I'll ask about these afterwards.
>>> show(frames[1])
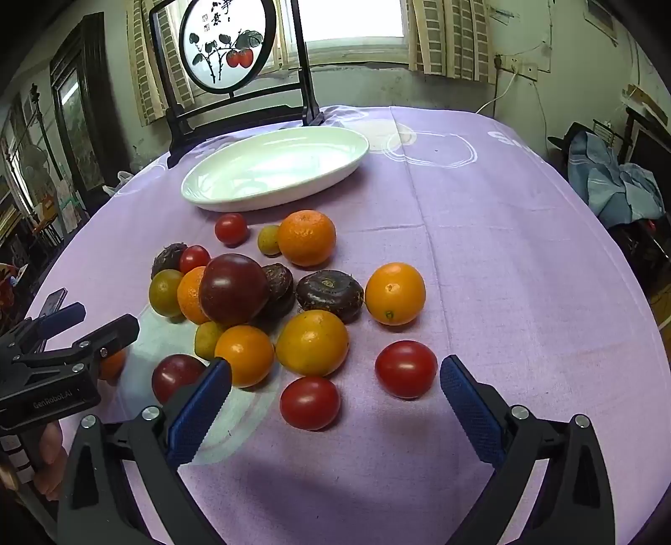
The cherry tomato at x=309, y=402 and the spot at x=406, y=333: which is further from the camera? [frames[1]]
The spot at x=406, y=333 is further away.

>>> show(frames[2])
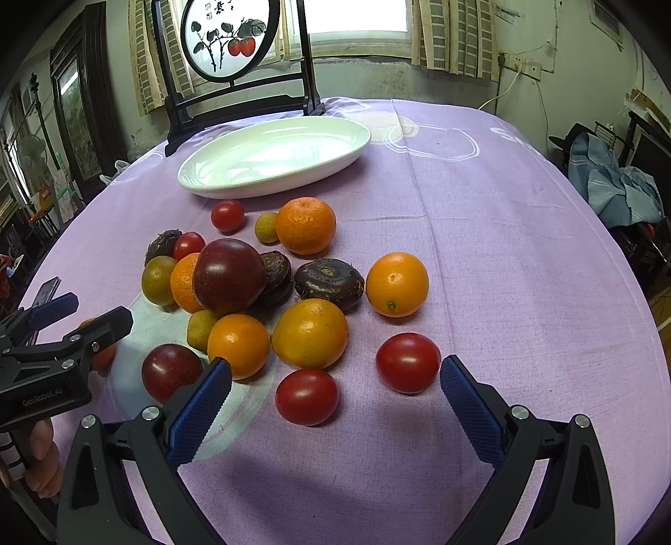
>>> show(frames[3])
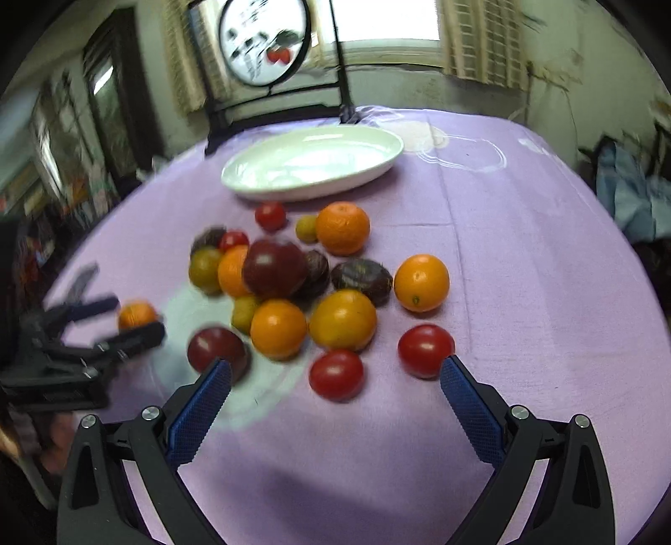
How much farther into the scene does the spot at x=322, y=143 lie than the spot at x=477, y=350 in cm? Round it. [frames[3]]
Estimated 25cm.

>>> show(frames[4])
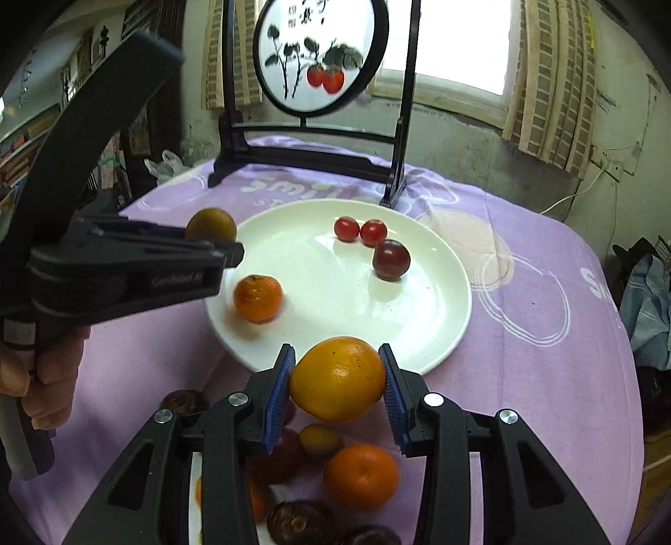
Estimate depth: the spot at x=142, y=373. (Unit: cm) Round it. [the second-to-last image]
That's 16cm.

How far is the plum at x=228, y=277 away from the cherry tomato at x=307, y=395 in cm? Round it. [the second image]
7cm

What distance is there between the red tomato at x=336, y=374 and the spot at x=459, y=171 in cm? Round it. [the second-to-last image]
It comes to 30cm.

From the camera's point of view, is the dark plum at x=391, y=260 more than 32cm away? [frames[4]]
no

